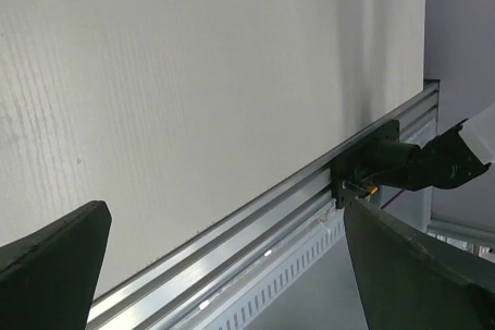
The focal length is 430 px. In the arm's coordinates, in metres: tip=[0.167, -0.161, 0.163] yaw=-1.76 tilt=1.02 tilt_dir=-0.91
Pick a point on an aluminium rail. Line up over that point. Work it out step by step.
Aluminium rail: at (236, 230)
Where the gripper would land: (34, 154)
Offset right in the picture: about 0.187 m
Offset up in the picture: about -0.101 m
Picture right, in the arm's axes = (cos(yaw), sin(yaw)) = (cos(-1.76), sin(-1.76)) = (-0.188, -0.982)
Picture up, in the arm's axes = (-sin(yaw), cos(yaw)) = (0.982, -0.188)
Move = offset right * picture right + offset up * picture up = 0.187 * (-0.188, -0.982) + (-0.101) * (0.982, -0.188) = (-0.134, -0.165) m
Target = tip + move = (0.167, -0.161) + (-0.134, -0.165) = (0.033, -0.326) m
Distance to move = sqrt((-0.134)^2 + (-0.165)^2) = 0.213 m
Lined up before moving (within 0.02 m)? 0.213 >= 0.02, so no
